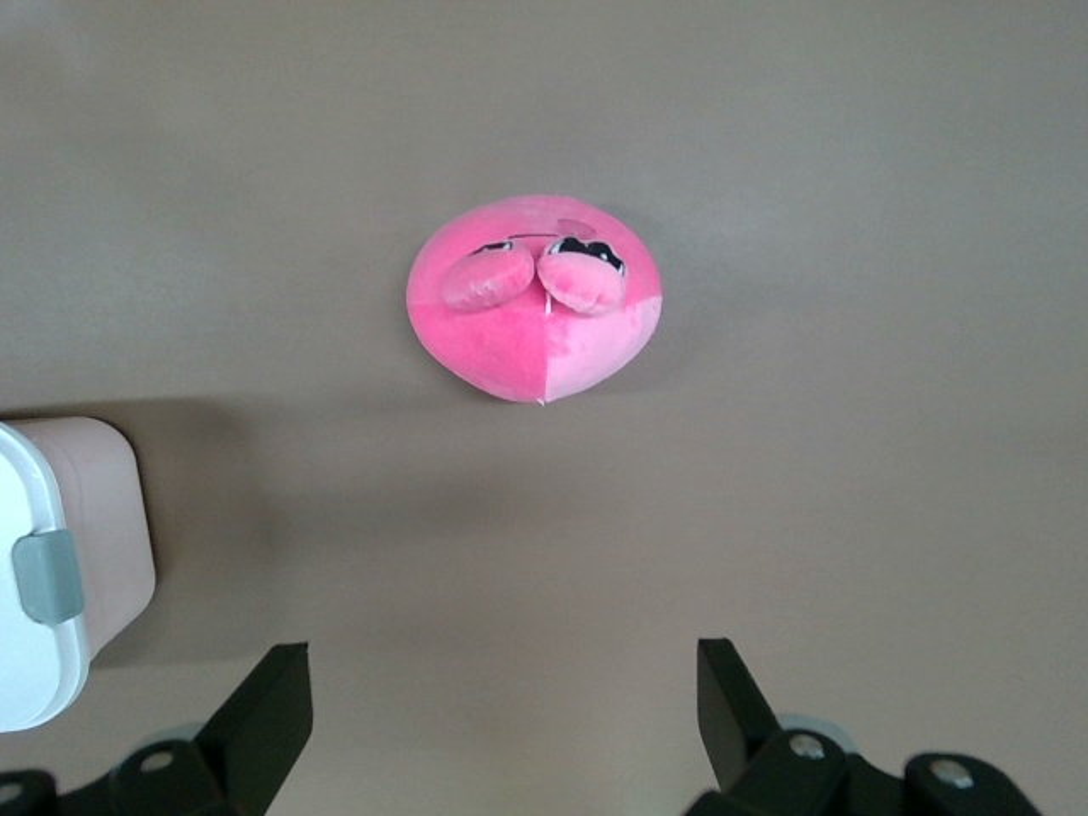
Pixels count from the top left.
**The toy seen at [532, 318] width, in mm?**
182 millimeters

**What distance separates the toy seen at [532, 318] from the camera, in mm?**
429 millimeters

